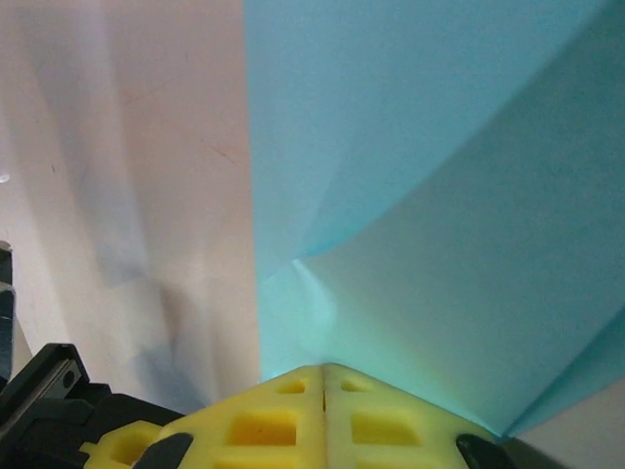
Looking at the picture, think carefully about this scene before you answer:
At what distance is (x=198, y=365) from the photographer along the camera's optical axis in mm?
150

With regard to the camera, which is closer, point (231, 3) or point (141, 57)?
point (231, 3)

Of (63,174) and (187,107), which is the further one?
(63,174)

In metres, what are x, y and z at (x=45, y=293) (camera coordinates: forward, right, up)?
(0.337, -0.210, -0.046)

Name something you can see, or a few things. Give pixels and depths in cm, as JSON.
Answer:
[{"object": "paper", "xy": [430, 192], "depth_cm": 6.3}]

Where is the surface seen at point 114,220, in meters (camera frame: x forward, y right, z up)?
(0.165, -0.076, 0.005)

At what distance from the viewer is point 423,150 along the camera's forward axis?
61 mm

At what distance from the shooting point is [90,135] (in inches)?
6.13

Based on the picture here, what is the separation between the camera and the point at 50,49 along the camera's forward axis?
157mm

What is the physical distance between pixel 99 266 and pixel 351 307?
0.158 meters

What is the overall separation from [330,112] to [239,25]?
2.7cm

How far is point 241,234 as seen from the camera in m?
0.103

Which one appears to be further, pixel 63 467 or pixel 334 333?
pixel 63 467

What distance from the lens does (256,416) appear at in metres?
0.072

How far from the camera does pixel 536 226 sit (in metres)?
0.053

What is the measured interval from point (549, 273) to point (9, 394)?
0.167 m

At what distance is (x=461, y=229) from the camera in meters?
0.061

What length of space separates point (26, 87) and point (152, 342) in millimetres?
130
